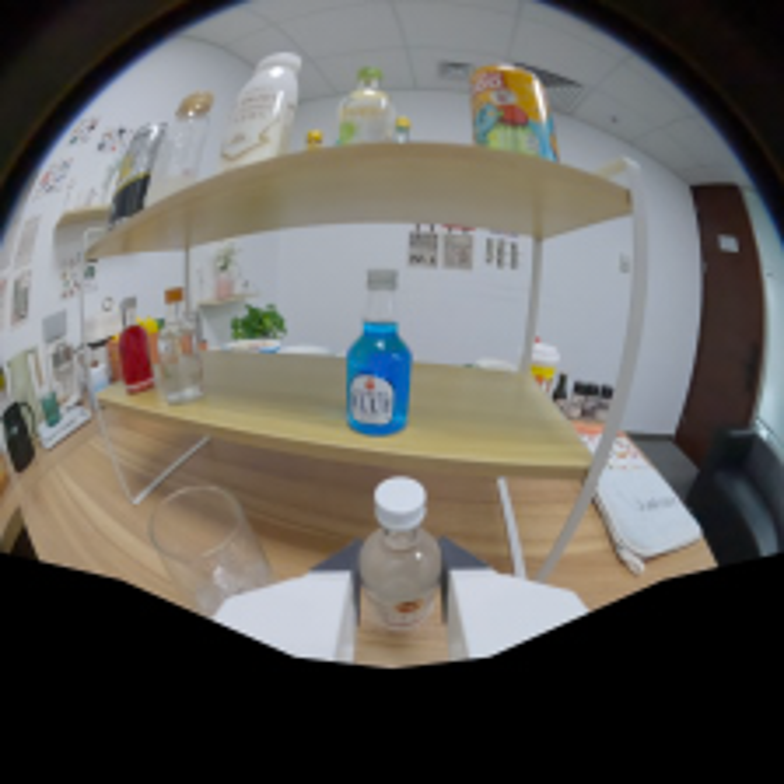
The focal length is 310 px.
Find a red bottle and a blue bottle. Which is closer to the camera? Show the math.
Red bottle: at (134, 348), depth ~ 21.5 cm
Blue bottle: at (379, 362), depth ~ 17.0 cm
Comparison: 17.0 < 21.5
Closer to the camera: blue bottle
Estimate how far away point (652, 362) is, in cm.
173.2
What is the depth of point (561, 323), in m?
1.791
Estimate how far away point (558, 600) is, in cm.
6.3
